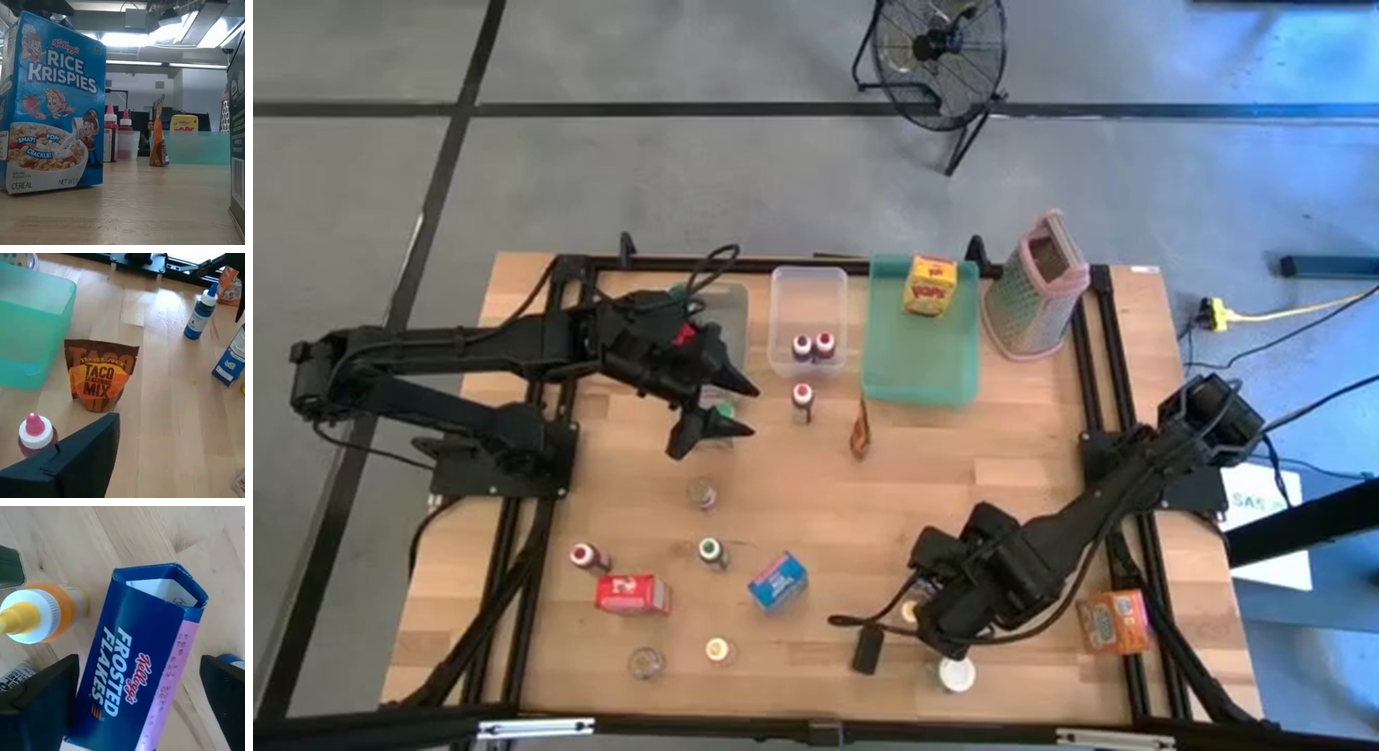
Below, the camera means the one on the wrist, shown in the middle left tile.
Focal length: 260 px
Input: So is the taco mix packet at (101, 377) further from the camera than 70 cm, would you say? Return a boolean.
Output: false
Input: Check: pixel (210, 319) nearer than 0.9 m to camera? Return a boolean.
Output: true
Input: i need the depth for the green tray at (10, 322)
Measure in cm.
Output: 44.8 cm
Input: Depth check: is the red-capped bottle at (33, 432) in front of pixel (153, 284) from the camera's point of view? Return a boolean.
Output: true
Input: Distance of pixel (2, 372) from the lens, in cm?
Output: 34.5 cm
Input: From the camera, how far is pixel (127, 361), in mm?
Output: 299 mm
